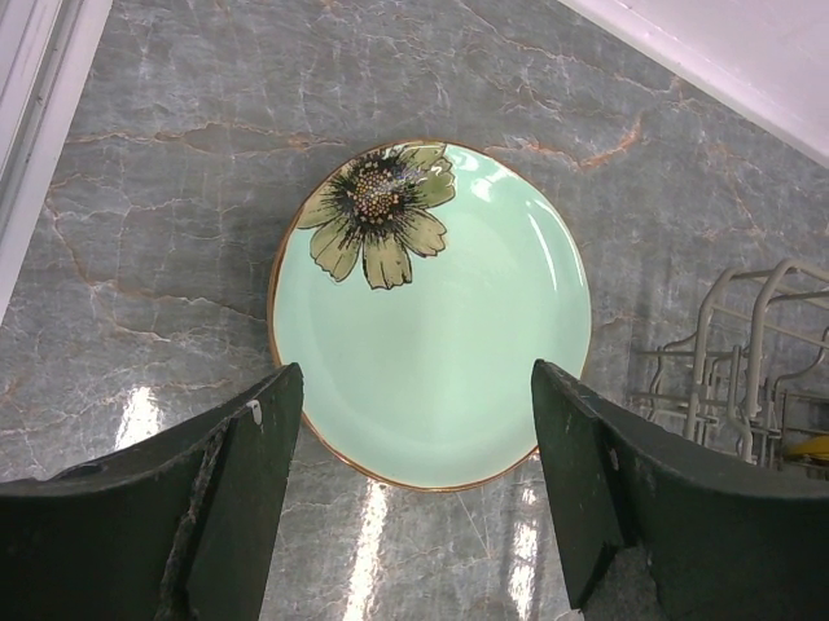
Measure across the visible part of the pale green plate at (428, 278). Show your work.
True span ≈ 19.6 cm
Opposite edges: (339, 455), (513, 172)
Span in the image = √((513 - 339)² + (455 - 172)²) = 332 px
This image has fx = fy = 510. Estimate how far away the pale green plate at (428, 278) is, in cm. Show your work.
Depth = focal length × true span / span in the image = 510 × 19.6 / 332 = 30.1 cm
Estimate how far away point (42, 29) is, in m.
0.237
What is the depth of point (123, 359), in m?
0.239
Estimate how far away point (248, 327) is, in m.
0.263
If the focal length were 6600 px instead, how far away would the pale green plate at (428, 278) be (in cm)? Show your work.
Depth = focal length × true span / span in the image = 6600 × 19.6 / 332 = 389.6 cm
